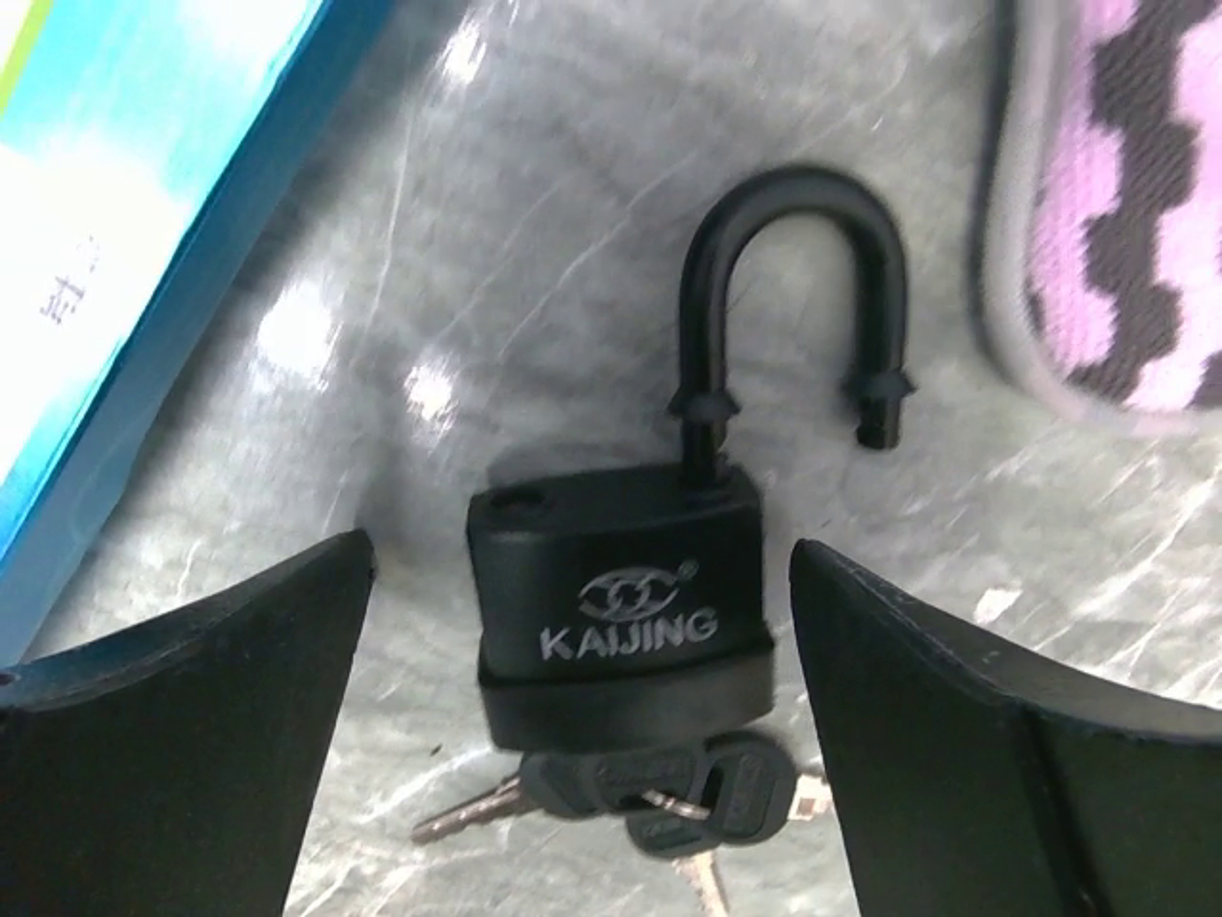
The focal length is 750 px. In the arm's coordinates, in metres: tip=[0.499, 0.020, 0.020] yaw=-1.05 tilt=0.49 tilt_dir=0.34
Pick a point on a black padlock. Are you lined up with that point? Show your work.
Black padlock: at (617, 577)
Where the gripper would land: (578, 552)
Offset right in the image ≈ 0.007 m
Offset up in the image ≈ 0.005 m, after correcting for the viewing angle (in raw pixels, the point is below the landing spot)
Image right, in the arm's axes = (cos(yaw), sin(yaw)) = (cos(-1.05), sin(-1.05)) = (0.498, -0.867)
Image up, in the arm's axes = (-sin(yaw), cos(yaw)) = (0.867, 0.498)
Move = offset right × image right + offset up × image up = 0.007 × (0.498, -0.867) + 0.005 × (0.867, 0.498) = (0.008, -0.004) m
New position = tip + move = (0.499, 0.020) + (0.008, -0.004) = (0.507, 0.016) m
Length of the move = √(0.008² + (-0.004)²) = 0.009 m
Lined up (within 0.02 m)? 0.009 < 0.02, so yes
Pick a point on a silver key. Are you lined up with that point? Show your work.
Silver key: at (503, 801)
Where the gripper would land: (578, 552)
Offset right in the image ≈ -0.019 m
Offset up in the image ≈ -0.075 m
Image right, in the arm's axes = (cos(yaw), sin(yaw)) = (cos(-1.05), sin(-1.05)) = (0.498, -0.867)
Image up, in the arm's axes = (-sin(yaw), cos(yaw)) = (0.867, 0.498)
Move = offset right × image right + offset up × image up = -0.019 × (0.498, -0.867) + (-0.075) × (0.867, 0.498) = (-0.074, -0.021) m
New position = tip + move = (0.499, 0.020) + (-0.074, -0.021) = (0.425, -0.001) m
Length of the move = √((-0.074)² + (-0.021)²) = 0.077 m
Lined up (within 0.02 m)? 0.077 ≥ 0.02, so no
